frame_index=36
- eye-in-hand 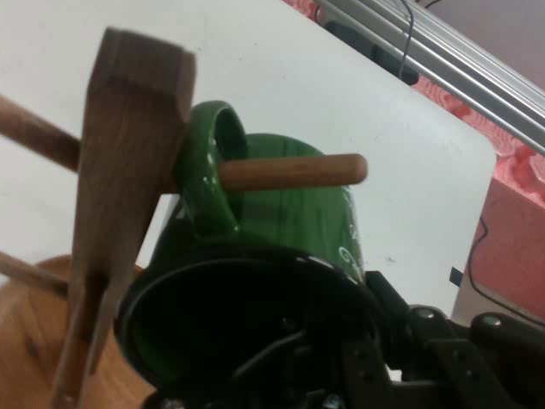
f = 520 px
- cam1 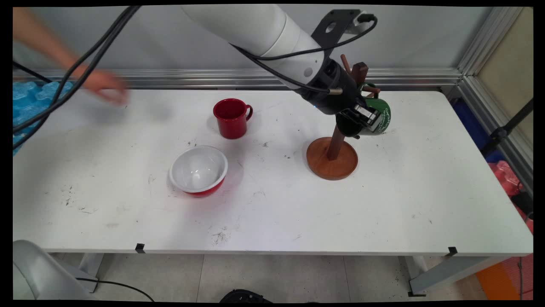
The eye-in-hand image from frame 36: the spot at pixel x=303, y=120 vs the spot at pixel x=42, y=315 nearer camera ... the spot at pixel x=42, y=315
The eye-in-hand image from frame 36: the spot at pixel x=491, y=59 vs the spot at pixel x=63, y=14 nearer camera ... the spot at pixel x=63, y=14
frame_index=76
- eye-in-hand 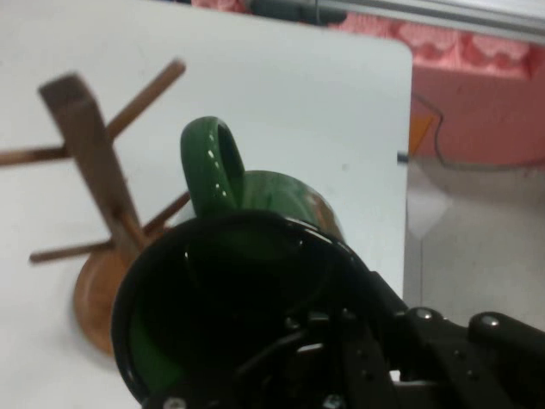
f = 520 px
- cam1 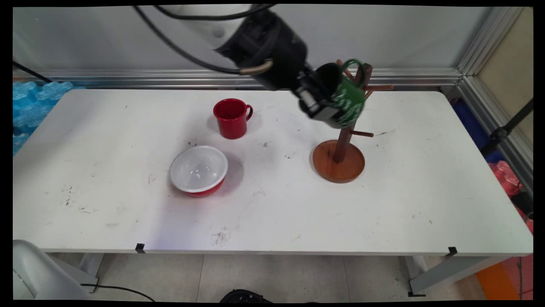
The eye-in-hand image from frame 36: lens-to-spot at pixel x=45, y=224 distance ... 0.412 meters
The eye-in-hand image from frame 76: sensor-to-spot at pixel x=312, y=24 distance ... 1.023 meters
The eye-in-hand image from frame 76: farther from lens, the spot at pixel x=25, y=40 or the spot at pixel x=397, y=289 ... the spot at pixel x=25, y=40
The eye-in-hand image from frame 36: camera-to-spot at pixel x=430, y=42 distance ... 0.794 meters
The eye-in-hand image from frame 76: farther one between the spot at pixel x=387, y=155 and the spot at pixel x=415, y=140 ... the spot at pixel x=415, y=140
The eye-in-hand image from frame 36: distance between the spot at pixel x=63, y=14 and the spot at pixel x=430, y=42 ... 0.529 meters
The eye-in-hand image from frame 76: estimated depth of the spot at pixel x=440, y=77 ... 1.119 meters
